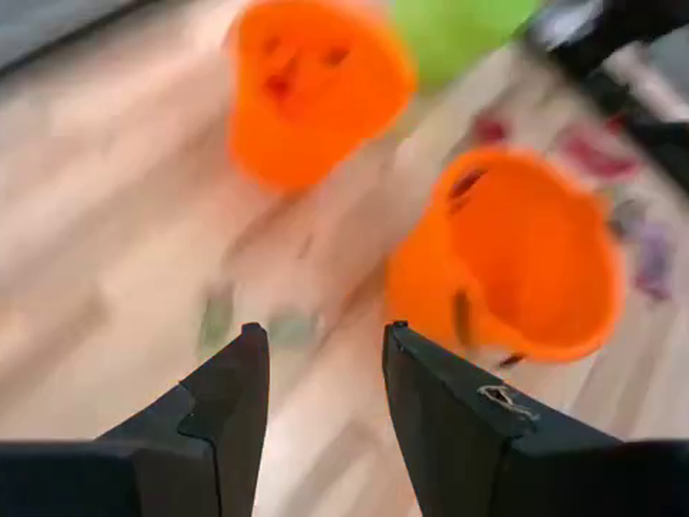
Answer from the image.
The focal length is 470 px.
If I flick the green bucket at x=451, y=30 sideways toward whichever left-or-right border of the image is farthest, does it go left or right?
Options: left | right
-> left
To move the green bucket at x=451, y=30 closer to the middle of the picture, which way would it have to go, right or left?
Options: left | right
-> left
